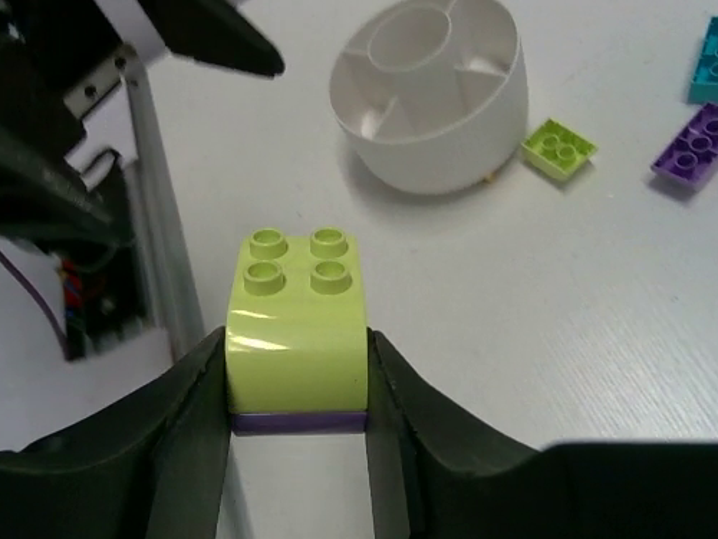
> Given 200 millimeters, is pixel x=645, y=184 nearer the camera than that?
no
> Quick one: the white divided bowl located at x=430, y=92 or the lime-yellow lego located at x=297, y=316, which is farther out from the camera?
white divided bowl
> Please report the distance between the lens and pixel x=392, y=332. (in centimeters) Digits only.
44.5
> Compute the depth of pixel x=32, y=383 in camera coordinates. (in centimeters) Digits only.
56.4
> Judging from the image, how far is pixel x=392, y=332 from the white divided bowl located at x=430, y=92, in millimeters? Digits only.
182
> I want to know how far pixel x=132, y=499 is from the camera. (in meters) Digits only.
0.064
